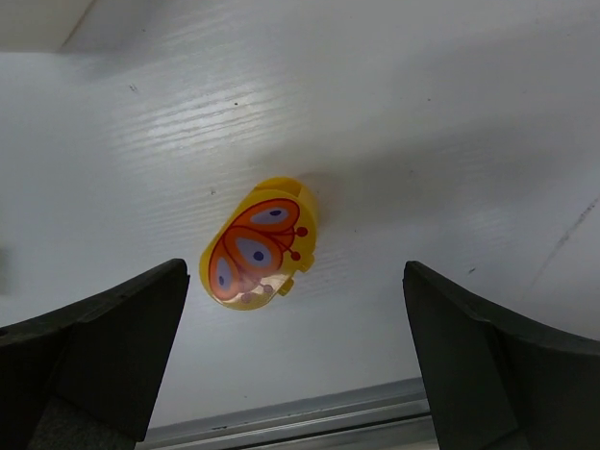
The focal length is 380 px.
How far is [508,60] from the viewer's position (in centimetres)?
16.3

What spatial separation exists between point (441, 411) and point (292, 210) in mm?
91

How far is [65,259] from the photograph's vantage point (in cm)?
21.1

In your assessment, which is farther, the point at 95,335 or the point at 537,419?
the point at 95,335

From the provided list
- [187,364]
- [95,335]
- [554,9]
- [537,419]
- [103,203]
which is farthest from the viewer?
[187,364]

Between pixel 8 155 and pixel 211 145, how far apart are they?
0.353 feet

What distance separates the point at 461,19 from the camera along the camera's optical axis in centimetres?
16.0

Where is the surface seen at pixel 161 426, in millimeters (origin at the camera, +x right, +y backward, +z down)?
(-89, -242, 129)

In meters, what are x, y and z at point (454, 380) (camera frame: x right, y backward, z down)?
(0.040, -0.098, 0.041)

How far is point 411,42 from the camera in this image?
0.164 meters

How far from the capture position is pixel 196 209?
7.72 inches

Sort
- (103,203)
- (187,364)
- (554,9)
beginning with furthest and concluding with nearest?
(187,364), (103,203), (554,9)

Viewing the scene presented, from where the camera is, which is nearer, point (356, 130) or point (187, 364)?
point (356, 130)

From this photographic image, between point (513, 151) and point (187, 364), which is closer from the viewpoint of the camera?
point (513, 151)

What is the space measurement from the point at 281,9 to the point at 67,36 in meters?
0.101

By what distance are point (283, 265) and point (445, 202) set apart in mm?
86

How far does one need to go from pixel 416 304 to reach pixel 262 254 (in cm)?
6.9

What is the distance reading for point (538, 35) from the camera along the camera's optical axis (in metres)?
0.159

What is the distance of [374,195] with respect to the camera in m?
0.186

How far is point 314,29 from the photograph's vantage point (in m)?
0.166

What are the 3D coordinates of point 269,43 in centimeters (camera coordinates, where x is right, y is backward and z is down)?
(-1.4, -16.9, -8.2)

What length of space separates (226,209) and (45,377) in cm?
12.8

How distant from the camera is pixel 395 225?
0.622 ft
